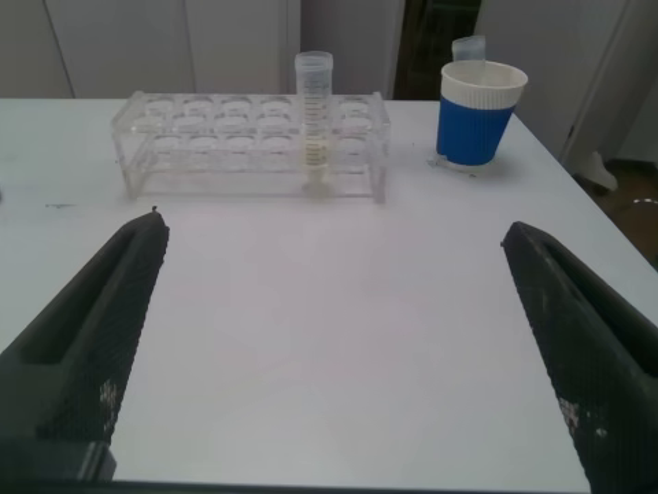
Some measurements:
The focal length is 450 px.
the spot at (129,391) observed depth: 254 mm.
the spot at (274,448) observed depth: 235 mm.
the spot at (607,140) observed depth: 1782 mm.
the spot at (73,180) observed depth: 429 mm.
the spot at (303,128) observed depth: 383 mm.
